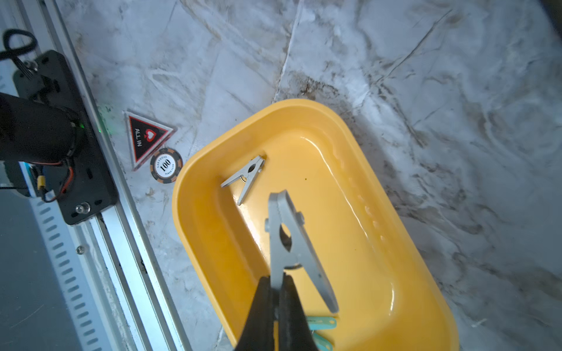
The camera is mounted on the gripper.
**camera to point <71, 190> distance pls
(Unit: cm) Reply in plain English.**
The distance from the camera to point <71, 190> is 24.0 centimeters.

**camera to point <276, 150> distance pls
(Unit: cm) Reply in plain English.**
The distance from the camera to point <276, 150> is 22.5 centimeters.

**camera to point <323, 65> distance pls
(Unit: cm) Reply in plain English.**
The distance from the camera to point <323, 65> is 22.2 centimeters.

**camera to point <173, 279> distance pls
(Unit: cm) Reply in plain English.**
The distance from the camera to point <173, 279> is 23.8 centimeters.

